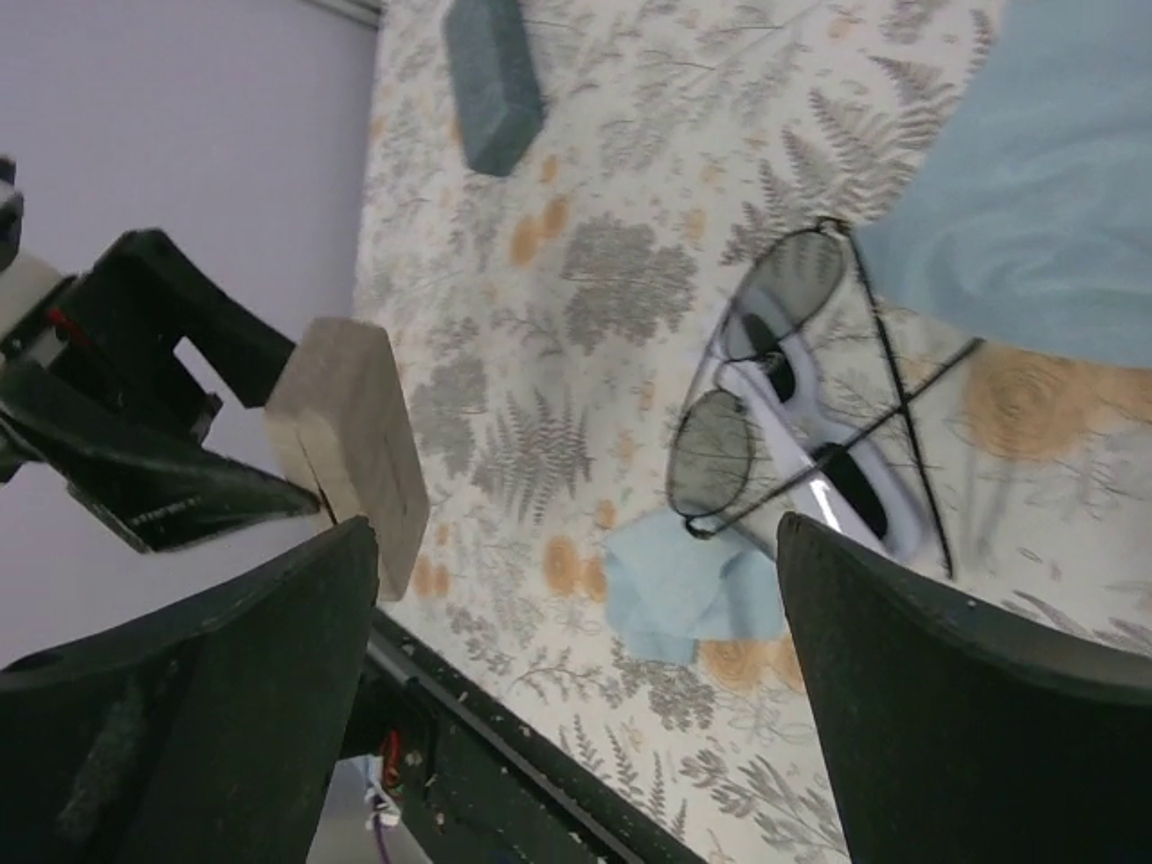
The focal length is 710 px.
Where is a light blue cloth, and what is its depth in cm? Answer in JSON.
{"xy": [681, 589], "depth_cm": 36.4}
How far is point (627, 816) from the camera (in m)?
0.40
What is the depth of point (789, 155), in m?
0.33
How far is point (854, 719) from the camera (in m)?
0.11
